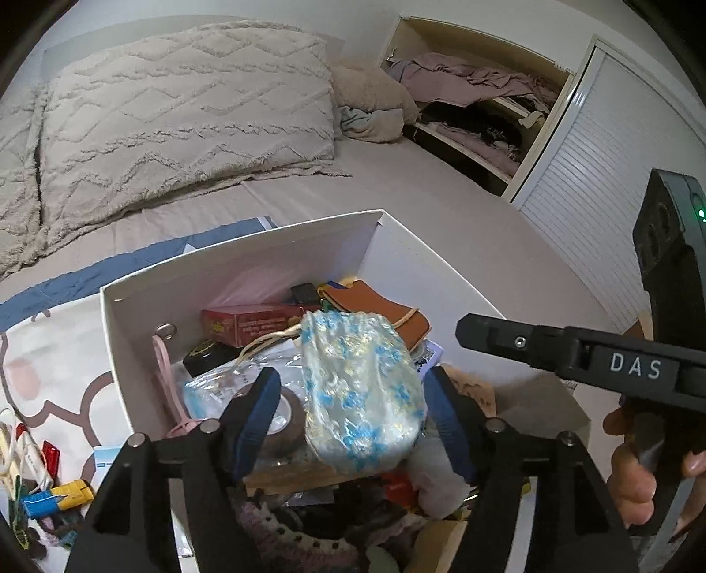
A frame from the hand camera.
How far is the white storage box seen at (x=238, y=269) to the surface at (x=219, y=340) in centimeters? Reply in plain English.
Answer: Around 5.6 cm.
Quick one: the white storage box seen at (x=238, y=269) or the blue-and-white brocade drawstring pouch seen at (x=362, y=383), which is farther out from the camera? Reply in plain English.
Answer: the white storage box
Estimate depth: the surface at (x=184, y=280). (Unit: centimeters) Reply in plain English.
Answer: I'd estimate 16.4 cm.
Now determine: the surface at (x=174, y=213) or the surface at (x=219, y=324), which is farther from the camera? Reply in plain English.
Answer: Looks like the surface at (x=174, y=213).
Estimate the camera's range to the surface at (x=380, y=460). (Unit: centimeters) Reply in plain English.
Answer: Estimated at 12.7 cm.
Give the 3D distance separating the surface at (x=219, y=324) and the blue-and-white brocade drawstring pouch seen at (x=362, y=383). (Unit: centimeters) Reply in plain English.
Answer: I get 10.8 cm.
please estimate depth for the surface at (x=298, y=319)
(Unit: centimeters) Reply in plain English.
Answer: Looks like 21.1 cm.
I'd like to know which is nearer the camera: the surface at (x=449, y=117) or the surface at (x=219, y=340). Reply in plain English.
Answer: The closer one is the surface at (x=219, y=340).
